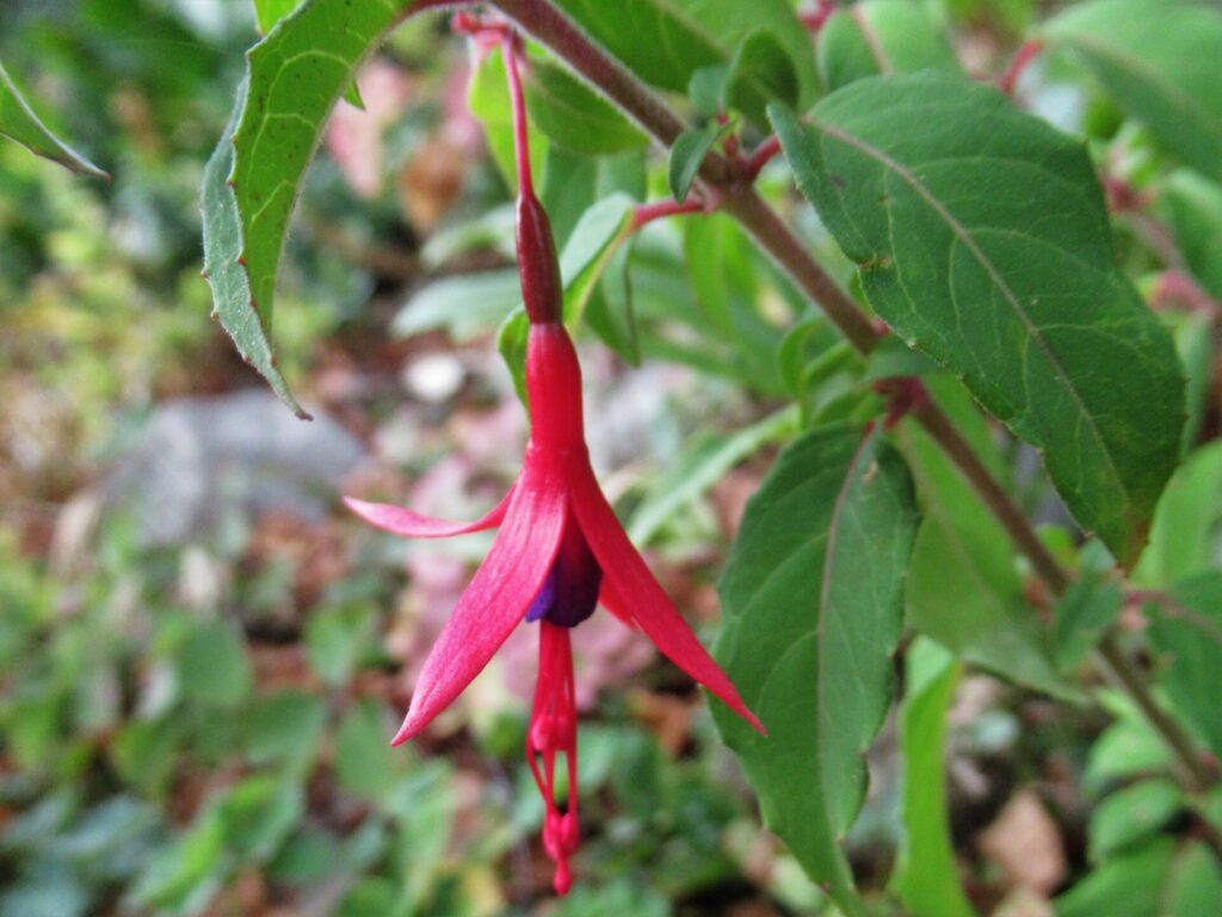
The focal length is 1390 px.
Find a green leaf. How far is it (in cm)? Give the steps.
Pixel: (1004, 277)
Endpoints: (853, 84), (1161, 487)
Span in the image = √((1161 − 853)² + (487 − 84)²) = 507 px
Actual span ≈ 4.6 cm
Depth = focal length × actual span ÷ span in the image = 1390 × 4.6 ÷ 507 = 12.6 cm
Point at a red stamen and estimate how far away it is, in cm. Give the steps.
Pixel: (551, 745)
Endpoints: (549, 622), (561, 894)
Span in the image = √((561 − 549)² + (894 − 622)²) = 272 px
Actual span ≈ 2.6 cm
Depth = focal length × actual span ÷ span in the image = 1390 × 2.6 ÷ 272 = 13.3 cm
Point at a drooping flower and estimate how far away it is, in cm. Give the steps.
Pixel: (548, 542)
Endpoints: (511, 35), (560, 890)
Span in the image = √((560 − 511)² + (890 − 35)²) = 856 px
Actual span ≈ 7.9 cm
Depth = focal length × actual span ÷ span in the image = 1390 × 7.9 ÷ 856 = 12.8 cm
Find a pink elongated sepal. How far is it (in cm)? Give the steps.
Pixel: (492, 596)
Endpoints: (401, 743), (555, 480)
Span in the image = √((555 − 401)² + (743 − 480)²) = 305 px
Actual span ≈ 2.7 cm
Depth = focal length × actual span ÷ span in the image = 1390 × 2.7 ÷ 305 = 12.3 cm
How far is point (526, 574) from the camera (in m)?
0.12
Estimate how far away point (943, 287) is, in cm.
12.6
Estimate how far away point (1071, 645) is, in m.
0.17
